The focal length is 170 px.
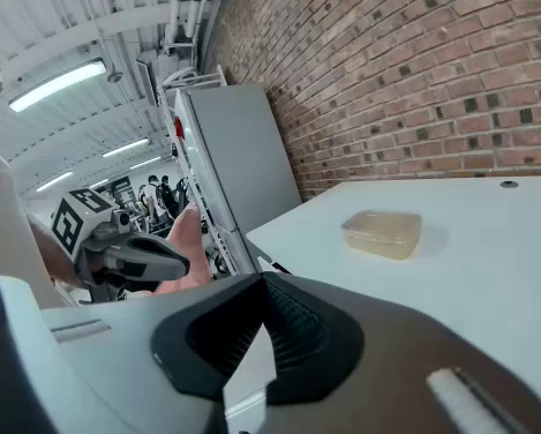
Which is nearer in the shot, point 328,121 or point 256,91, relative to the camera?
point 328,121

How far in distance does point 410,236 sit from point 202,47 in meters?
2.784

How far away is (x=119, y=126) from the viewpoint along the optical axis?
2.822 meters

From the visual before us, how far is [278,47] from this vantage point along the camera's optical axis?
75.1cm

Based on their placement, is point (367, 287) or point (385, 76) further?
point (385, 76)

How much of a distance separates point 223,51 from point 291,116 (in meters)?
1.158

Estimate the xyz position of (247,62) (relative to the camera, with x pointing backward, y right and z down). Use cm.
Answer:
(-104.3, -18.2, -120.1)

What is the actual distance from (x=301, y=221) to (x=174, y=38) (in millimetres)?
2319

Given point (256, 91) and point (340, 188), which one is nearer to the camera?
point (340, 188)

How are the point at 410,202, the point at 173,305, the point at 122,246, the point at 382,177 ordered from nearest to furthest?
the point at 173,305, the point at 122,246, the point at 410,202, the point at 382,177

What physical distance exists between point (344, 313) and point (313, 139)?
3.352 feet

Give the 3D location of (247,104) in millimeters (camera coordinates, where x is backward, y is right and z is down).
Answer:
(-939, -145, -698)

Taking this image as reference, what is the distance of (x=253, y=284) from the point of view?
9.6 cm

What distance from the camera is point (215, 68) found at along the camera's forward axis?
1.519 meters

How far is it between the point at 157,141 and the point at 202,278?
13.275 ft

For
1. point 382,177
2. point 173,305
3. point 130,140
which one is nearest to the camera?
point 173,305

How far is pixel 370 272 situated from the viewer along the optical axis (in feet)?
1.001

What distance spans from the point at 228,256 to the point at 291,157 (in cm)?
90.3

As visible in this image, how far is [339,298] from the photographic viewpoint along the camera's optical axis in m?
0.077

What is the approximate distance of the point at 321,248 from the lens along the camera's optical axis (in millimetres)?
446

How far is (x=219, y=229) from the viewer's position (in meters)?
1.165

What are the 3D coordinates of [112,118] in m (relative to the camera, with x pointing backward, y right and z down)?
(-2.418, -3.240, -1.876)

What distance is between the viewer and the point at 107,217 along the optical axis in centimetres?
19.4
